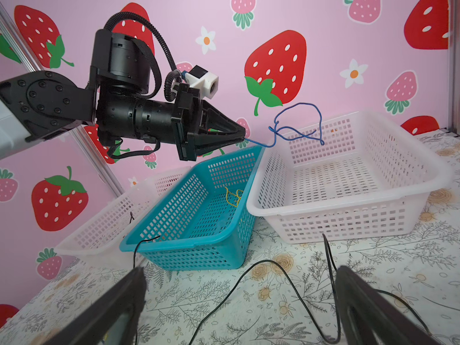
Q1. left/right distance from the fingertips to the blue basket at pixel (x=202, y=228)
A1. Left 0.095 m

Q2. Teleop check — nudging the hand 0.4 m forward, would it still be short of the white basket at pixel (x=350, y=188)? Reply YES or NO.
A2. NO

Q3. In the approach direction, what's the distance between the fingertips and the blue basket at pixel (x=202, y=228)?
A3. Approximately 0.325 m

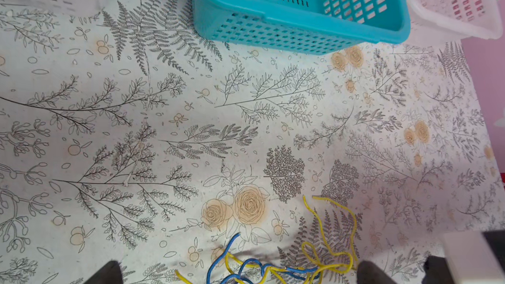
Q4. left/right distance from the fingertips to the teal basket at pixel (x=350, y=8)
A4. Right 0.152 m

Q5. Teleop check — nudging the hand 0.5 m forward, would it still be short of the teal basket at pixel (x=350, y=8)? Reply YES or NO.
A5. NO

